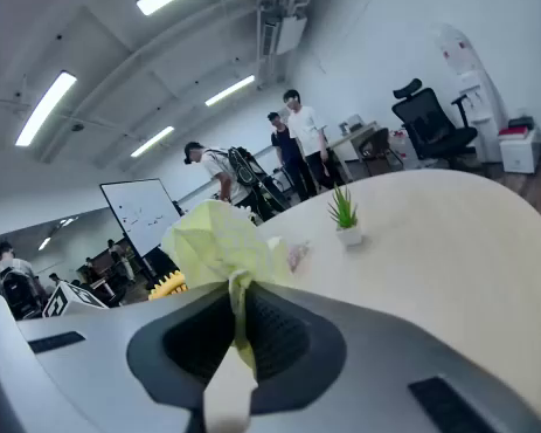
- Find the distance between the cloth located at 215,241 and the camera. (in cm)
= 10.4
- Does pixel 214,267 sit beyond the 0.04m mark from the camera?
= yes
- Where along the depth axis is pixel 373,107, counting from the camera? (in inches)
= 102.8
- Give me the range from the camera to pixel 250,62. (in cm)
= 339.5
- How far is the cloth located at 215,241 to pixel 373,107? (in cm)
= 366.3
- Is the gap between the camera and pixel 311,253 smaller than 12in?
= no
